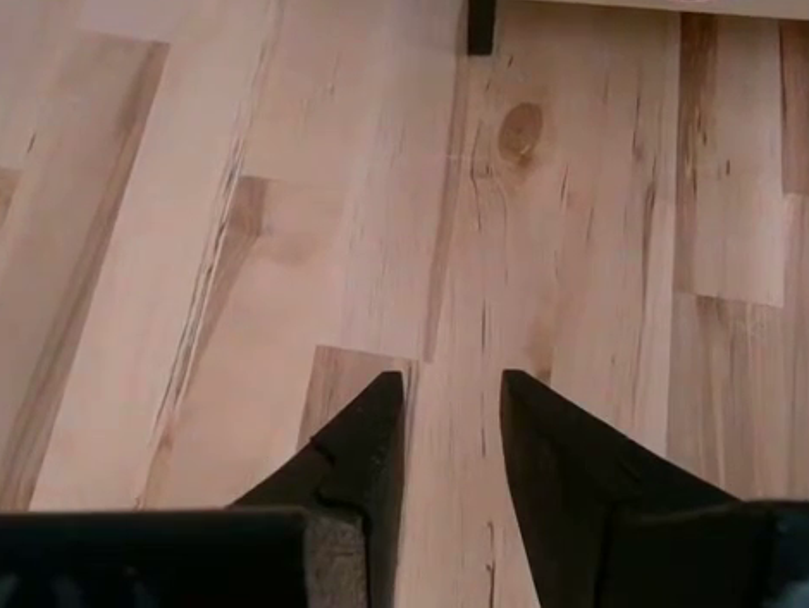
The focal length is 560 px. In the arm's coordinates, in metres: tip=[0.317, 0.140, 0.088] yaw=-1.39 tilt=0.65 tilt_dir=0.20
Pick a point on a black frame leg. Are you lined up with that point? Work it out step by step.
Black frame leg: at (484, 31)
Going straight down, the gripper lands at: (437, 429)
Error right in the picture: about 0.022 m
Error up in the picture: about 0.166 m
Picture right, in the arm's axes = (cos(yaw), sin(yaw)) = (cos(-1.39), sin(-1.39)) = (0.180, -0.984)
Picture up, in the arm's axes = (-sin(yaw), cos(yaw)) = (0.984, 0.180)
Move = error right * picture right + error up * picture up = 0.022 * (0.180, -0.984) + 0.166 * (0.984, 0.180) = (0.167, 0.008) m
New position = tip + move = (0.317, 0.140) + (0.167, 0.008) = (0.484, 0.148) m
Distance to move = sqrt(0.167^2 + 0.008^2) = 0.167 m
Lined up (within 0.02 m)? 0.167 >= 0.02, so no
